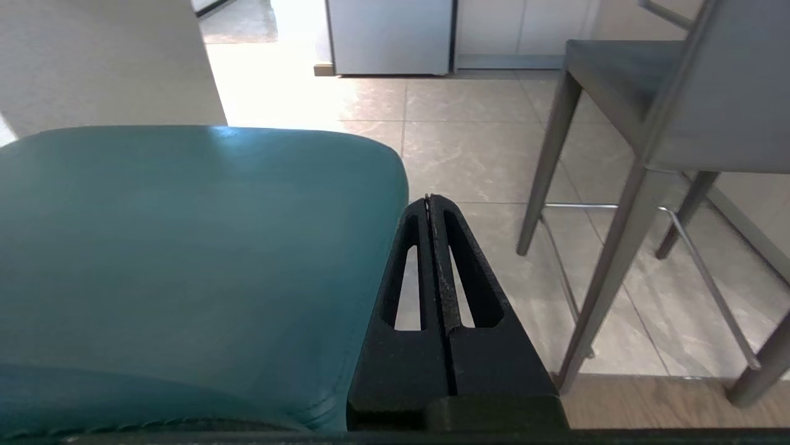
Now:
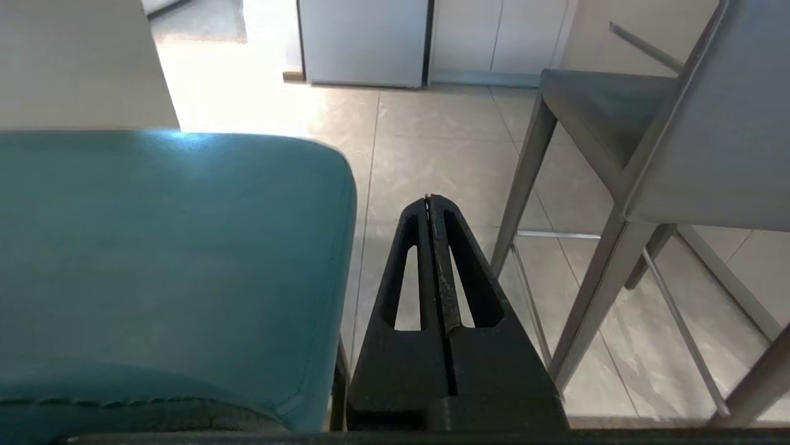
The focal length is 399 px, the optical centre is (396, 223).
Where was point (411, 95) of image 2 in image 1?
[439, 82]
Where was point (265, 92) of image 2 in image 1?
[298, 85]
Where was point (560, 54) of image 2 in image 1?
[587, 33]
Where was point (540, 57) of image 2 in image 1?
[567, 37]
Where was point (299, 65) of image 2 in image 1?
[328, 58]
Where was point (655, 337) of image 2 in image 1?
[687, 303]
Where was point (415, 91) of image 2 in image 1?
[441, 78]
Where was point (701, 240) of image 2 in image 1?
[736, 211]
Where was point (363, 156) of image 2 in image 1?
[394, 141]
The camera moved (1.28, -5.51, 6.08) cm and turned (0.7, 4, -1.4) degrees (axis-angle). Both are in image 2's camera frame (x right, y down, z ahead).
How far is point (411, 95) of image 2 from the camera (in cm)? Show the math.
In image 1: (439, 82)
Lens distortion: small
Corrected for the turn = (439, 82) rotated by (-0.7, -4, 1.4) degrees = (414, 89)
Parallax in y = 89 - 95 = -6 px, too small to triangulate
Estimated depth ≈ 216.6 cm
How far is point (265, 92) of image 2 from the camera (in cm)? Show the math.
In image 1: (298, 85)
Lens distortion: small
Corrected for the turn = (298, 85) rotated by (-0.7, -4, 1.4) degrees = (272, 85)
Parallax in x = 272 - 265 = 7 px, too small to triangulate
Estimated depth ≈ 208.5 cm
